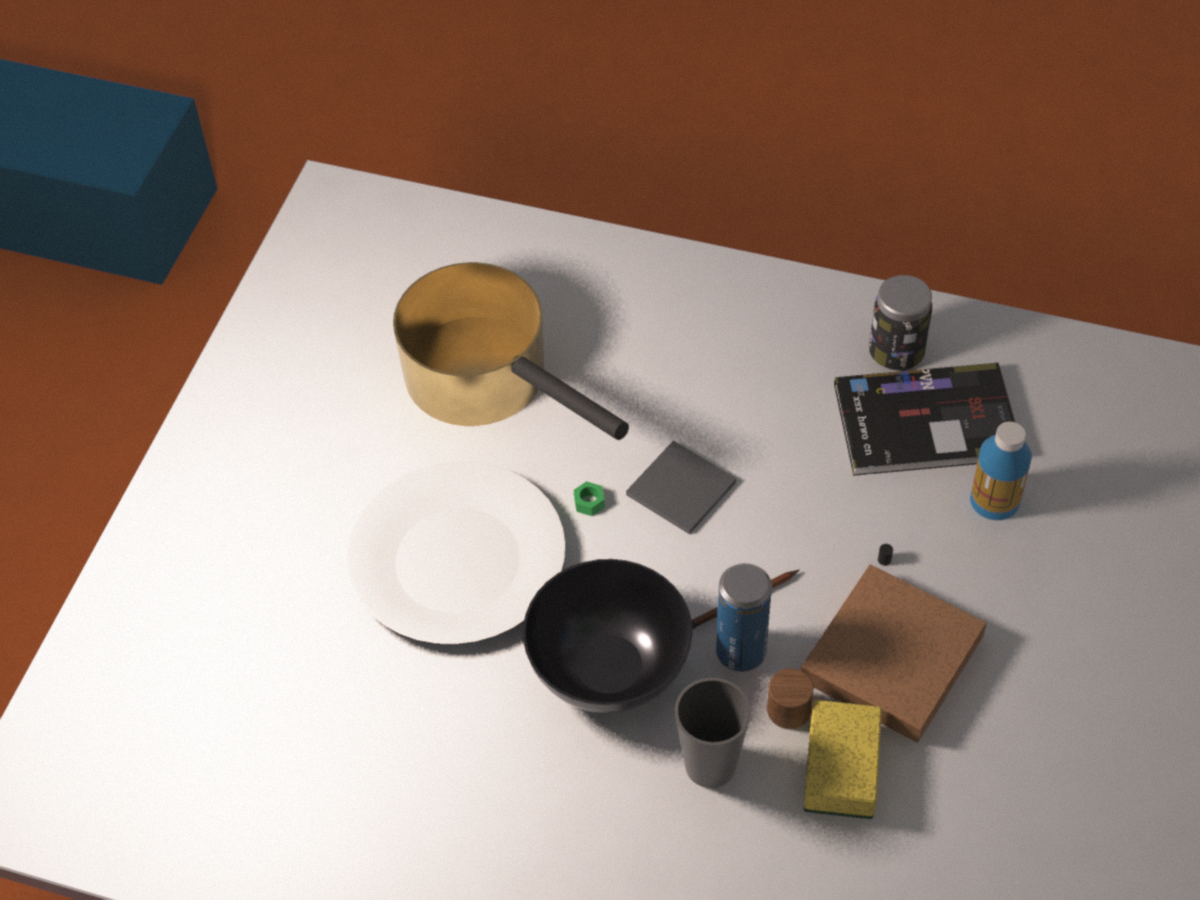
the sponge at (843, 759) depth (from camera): 193 centimeters
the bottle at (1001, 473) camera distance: 207 centimeters
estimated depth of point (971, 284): 345 centimeters
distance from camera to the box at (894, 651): 201 centimeters
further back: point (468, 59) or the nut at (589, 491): point (468, 59)
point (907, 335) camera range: 221 centimeters
